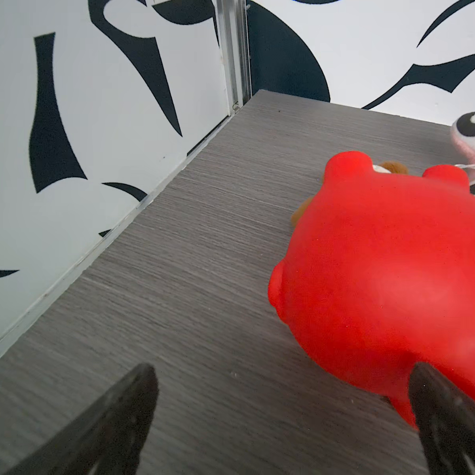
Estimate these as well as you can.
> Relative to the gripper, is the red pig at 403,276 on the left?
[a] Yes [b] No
[b] No
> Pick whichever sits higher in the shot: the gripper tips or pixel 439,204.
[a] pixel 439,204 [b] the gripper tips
[a] pixel 439,204
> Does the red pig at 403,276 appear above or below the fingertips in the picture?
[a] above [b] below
[a] above
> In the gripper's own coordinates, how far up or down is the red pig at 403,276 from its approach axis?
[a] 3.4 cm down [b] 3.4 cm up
[b] 3.4 cm up
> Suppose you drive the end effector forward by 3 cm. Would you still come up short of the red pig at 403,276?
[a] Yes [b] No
[b] No
